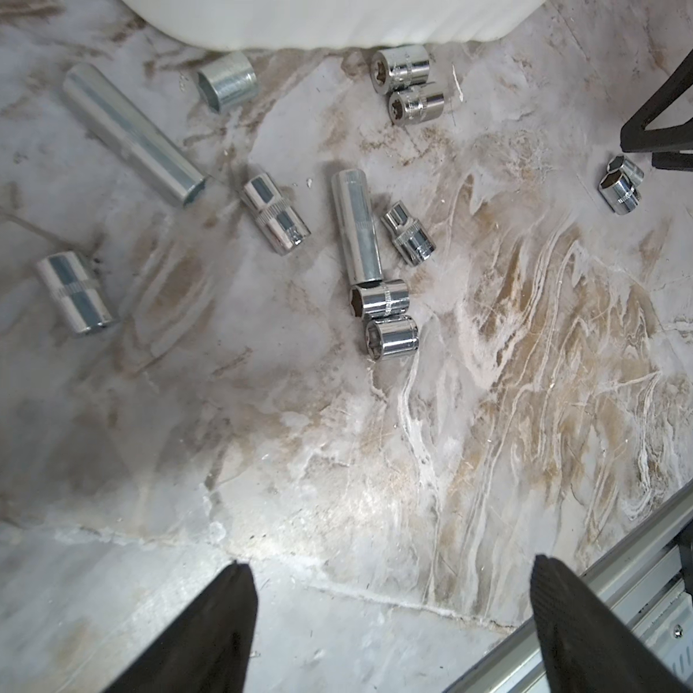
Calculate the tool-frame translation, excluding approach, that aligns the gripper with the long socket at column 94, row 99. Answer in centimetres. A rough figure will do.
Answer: left by 10 cm, up by 10 cm
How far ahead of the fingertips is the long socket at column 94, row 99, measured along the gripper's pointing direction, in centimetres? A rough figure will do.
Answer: about 9 cm
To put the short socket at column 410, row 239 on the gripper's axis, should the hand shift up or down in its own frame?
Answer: up
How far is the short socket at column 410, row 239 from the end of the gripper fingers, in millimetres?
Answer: about 143 mm
